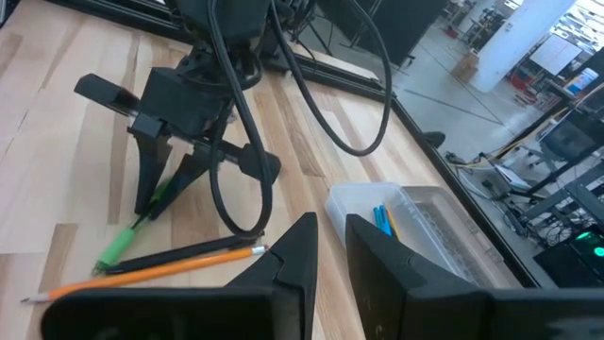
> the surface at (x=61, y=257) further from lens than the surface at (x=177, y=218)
no
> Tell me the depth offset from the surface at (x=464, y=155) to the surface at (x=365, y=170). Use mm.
-2678 mm
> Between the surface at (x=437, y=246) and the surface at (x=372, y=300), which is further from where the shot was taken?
the surface at (x=437, y=246)
